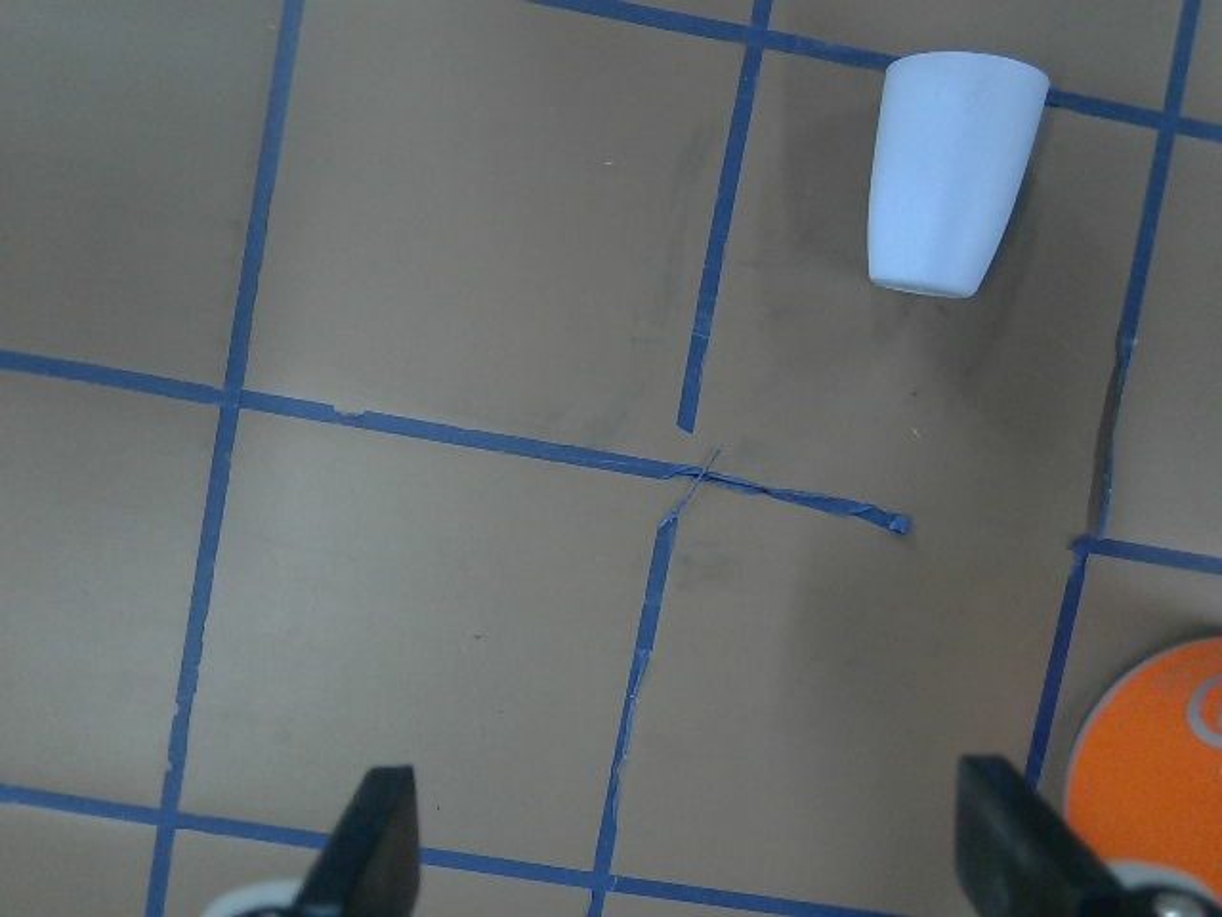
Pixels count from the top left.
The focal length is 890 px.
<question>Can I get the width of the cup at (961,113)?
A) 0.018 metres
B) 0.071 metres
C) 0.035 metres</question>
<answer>B</answer>
